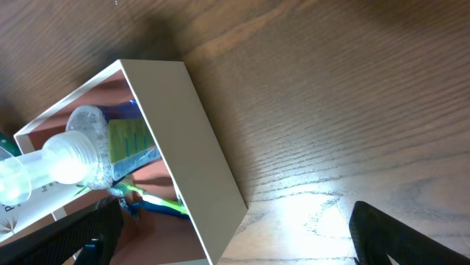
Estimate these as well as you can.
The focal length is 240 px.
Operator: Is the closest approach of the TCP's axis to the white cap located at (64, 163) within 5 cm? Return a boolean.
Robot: False
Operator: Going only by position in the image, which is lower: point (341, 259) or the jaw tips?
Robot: Point (341, 259)
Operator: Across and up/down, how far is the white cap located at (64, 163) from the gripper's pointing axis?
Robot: 13.0 cm left, 2.6 cm down
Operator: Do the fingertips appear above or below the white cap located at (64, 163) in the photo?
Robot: Below
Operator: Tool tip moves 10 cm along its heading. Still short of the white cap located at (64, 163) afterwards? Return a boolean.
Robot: False
